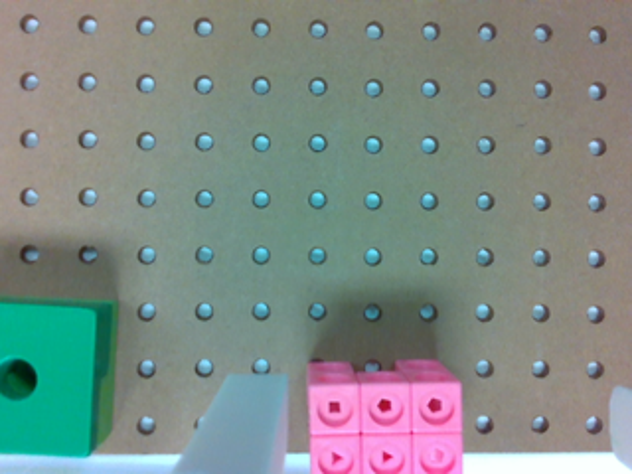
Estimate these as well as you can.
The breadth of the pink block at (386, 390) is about 18 millimeters.
